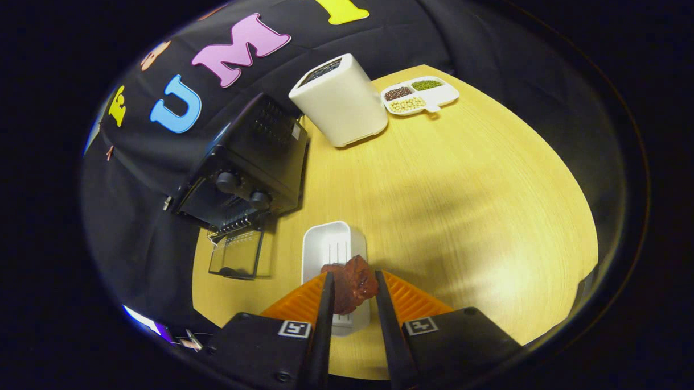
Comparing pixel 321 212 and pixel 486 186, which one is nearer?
pixel 486 186

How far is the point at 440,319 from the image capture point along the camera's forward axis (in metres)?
0.06

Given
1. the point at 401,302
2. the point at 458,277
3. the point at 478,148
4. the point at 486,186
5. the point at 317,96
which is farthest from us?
the point at 317,96

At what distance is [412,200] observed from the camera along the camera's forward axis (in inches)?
9.00

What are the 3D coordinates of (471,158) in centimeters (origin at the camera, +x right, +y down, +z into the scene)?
(17.0, -5.8, 21.1)

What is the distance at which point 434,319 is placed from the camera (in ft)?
0.20

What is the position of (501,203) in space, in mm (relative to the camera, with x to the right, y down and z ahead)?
(179, 10, 162)

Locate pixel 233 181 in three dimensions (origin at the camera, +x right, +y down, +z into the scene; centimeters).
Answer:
(-16.7, -2.5, 23.8)

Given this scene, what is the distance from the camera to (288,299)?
94mm

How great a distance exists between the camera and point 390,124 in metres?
0.33

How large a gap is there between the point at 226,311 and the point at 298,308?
0.42 metres

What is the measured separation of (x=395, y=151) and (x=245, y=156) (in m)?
0.23

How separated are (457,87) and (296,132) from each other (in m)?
0.40

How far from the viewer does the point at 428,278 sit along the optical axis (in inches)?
6.54

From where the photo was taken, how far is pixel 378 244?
0.724ft

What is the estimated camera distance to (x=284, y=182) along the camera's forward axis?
0.30 metres

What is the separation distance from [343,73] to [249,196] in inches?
10.62

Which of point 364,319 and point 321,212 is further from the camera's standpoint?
point 321,212

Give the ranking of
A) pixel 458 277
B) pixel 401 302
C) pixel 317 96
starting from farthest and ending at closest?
1. pixel 317 96
2. pixel 458 277
3. pixel 401 302

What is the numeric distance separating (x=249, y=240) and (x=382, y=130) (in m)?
0.38

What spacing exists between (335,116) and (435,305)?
315 mm

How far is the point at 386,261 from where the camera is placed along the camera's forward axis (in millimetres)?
203

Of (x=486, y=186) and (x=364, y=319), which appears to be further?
(x=486, y=186)
